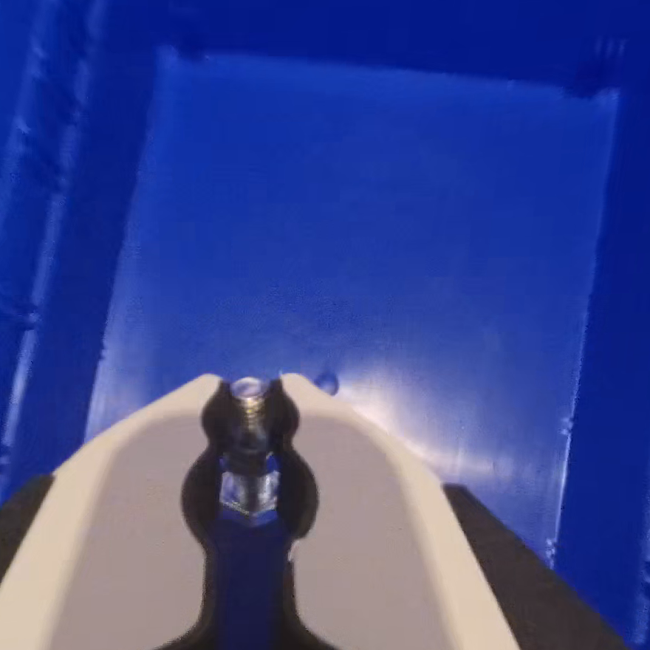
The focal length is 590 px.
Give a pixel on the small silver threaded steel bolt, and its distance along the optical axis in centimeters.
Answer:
[247, 427], 12.5 centimeters

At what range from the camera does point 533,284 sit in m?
0.242

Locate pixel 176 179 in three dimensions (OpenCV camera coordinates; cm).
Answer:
(-6.3, -5.6, 25.1)

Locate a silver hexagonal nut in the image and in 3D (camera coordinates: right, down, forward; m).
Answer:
[247,490], at (-0.019, 0.041, 0.137)

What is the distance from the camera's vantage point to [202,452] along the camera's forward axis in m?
0.096

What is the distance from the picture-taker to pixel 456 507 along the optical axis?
0.090m

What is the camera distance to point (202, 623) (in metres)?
0.065

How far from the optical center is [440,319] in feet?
0.779

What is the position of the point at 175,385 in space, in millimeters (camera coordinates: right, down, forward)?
(-60, 26, 228)

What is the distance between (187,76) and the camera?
263mm

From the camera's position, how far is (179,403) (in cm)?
11.0

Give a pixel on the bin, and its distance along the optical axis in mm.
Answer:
(384,216), 248 mm

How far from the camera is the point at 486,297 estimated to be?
0.240m
